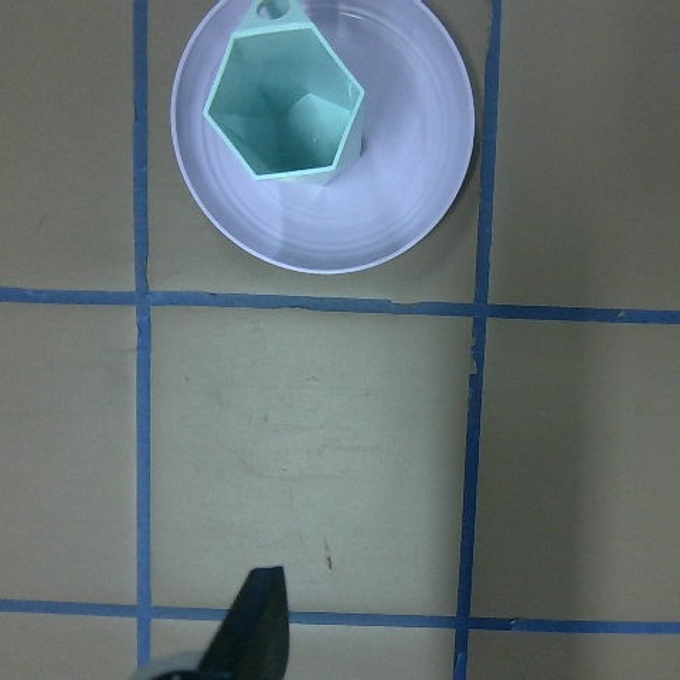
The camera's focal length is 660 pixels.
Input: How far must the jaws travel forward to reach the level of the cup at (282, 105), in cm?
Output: 30.4 centimeters
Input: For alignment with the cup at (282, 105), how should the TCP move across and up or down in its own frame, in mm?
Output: 115 millimeters to the left, 184 millimeters up
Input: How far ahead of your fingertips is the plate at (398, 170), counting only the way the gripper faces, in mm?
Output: 314 millimeters
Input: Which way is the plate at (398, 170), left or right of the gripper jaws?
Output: Left
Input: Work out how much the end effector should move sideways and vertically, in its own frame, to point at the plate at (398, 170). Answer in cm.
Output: 3.8 centimeters to the left, 14.2 centimeters up
